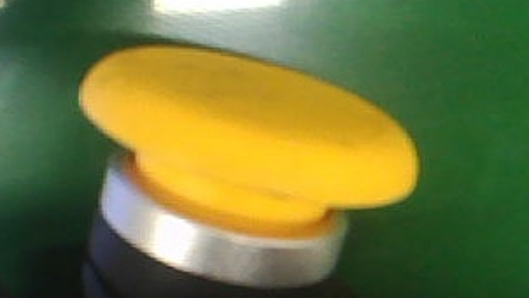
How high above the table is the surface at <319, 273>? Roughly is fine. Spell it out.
Two centimetres
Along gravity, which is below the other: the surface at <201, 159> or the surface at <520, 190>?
The surface at <520, 190>
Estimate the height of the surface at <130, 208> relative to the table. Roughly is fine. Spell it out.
Two centimetres
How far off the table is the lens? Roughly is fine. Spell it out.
Twelve centimetres
